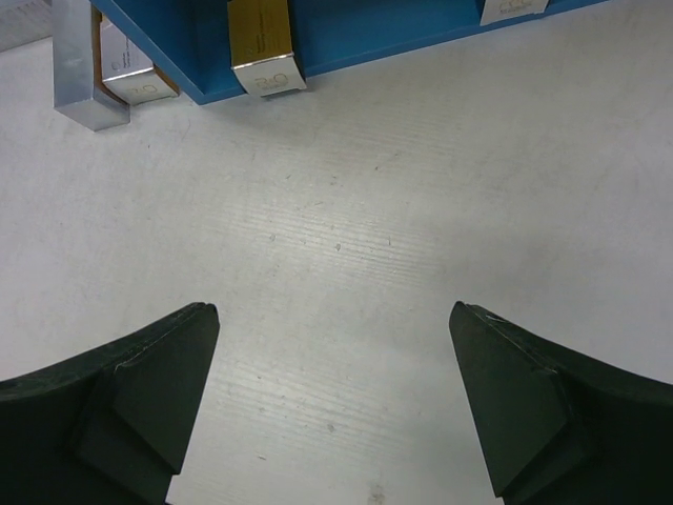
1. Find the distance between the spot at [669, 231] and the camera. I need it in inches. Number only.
10.8
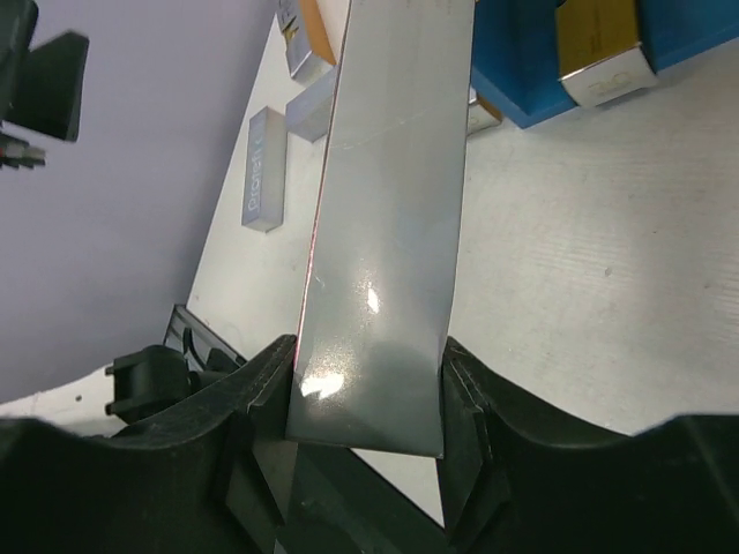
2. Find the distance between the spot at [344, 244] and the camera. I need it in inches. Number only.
4.9
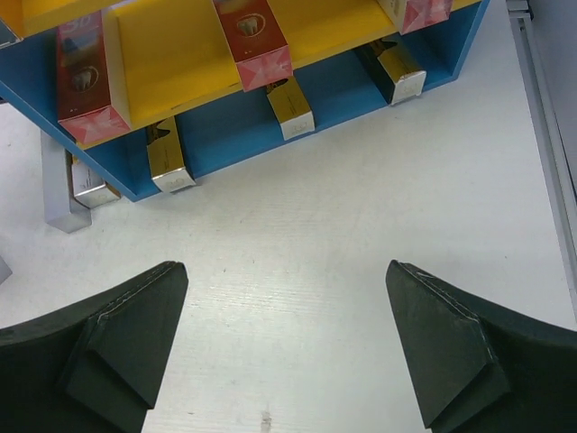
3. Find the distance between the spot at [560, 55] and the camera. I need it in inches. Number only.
19.4
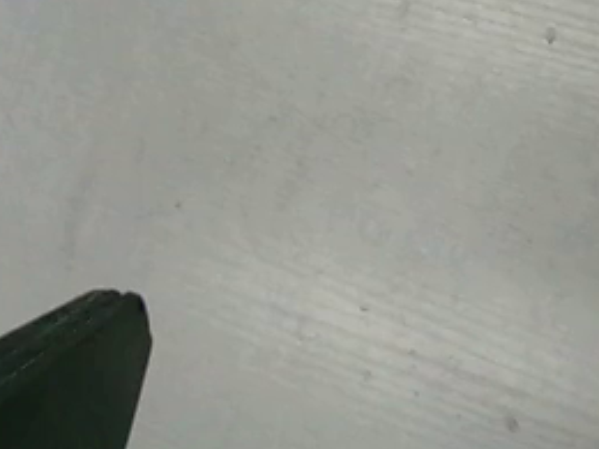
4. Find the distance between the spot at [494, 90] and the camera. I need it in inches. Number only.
11.9
